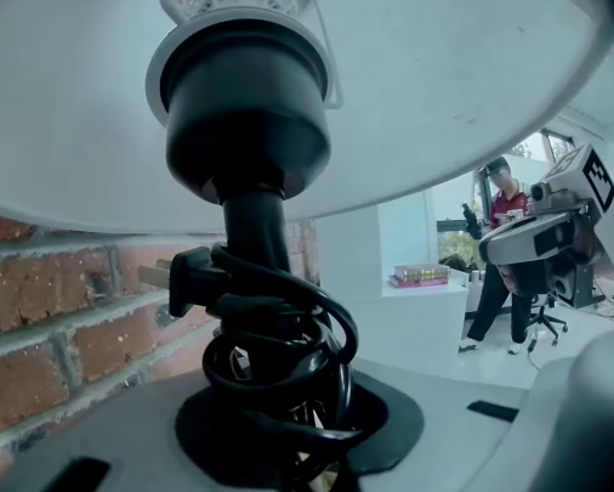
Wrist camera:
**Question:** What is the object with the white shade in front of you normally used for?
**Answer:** Lighting a room

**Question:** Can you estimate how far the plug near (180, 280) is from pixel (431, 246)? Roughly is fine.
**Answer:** 2.2 m

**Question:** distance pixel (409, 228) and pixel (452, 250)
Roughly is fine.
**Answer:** 0.8 m

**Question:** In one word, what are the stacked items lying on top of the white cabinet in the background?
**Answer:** Books

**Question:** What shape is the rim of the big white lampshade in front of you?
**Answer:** Round and curved

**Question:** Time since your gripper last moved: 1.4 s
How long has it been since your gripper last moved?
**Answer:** It has been 1.4 s since my gripper last moved.

